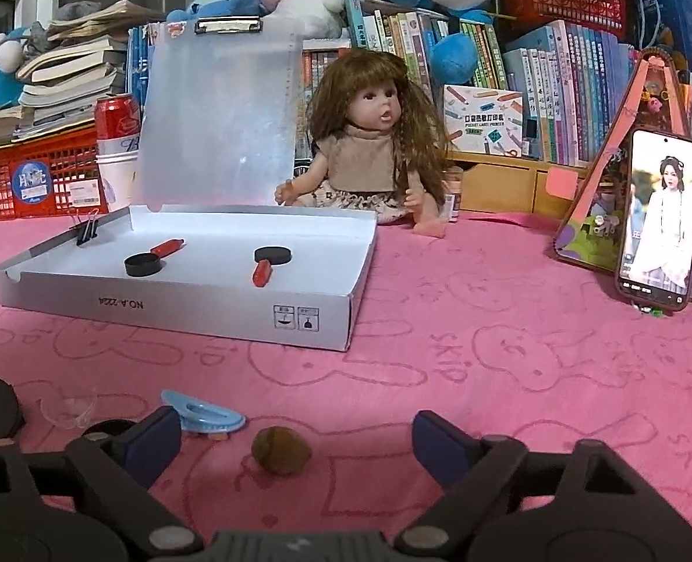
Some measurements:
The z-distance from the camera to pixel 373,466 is 17.5 cm.
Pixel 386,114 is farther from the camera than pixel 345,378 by 26.7 cm.
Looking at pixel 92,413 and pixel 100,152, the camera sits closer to pixel 92,413.
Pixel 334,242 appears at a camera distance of 45.0 cm.
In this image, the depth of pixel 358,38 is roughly 58.5 cm.
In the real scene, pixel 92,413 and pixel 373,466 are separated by 14.4 cm, point to point.
